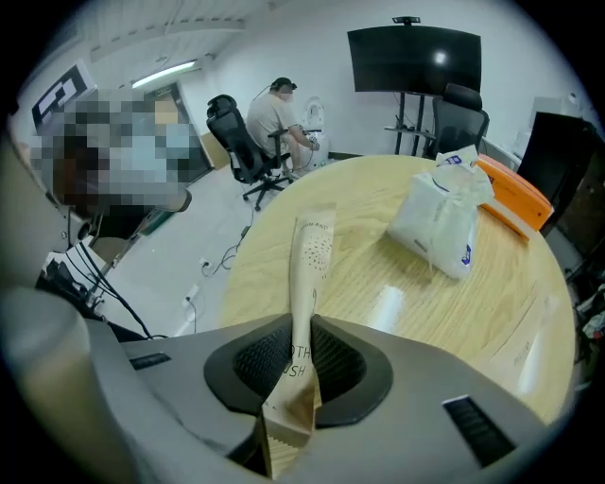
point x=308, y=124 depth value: 2372 millimeters
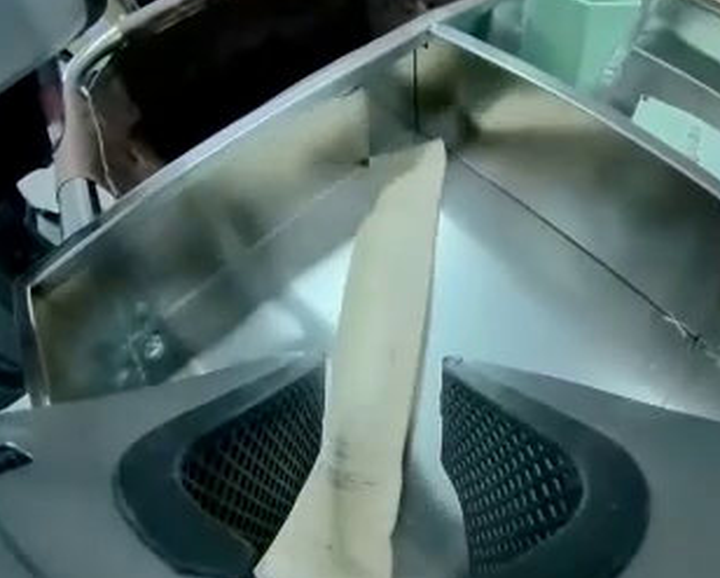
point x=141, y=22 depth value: 331 millimeters
